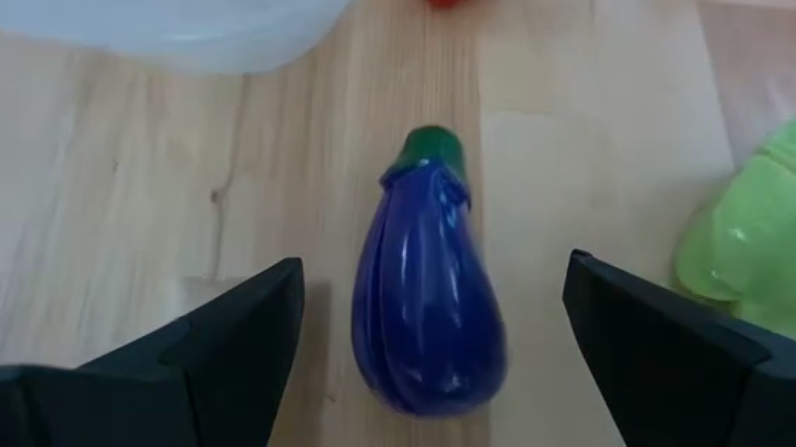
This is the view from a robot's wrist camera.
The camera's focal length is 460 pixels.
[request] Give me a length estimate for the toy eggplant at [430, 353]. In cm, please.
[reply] 5.8
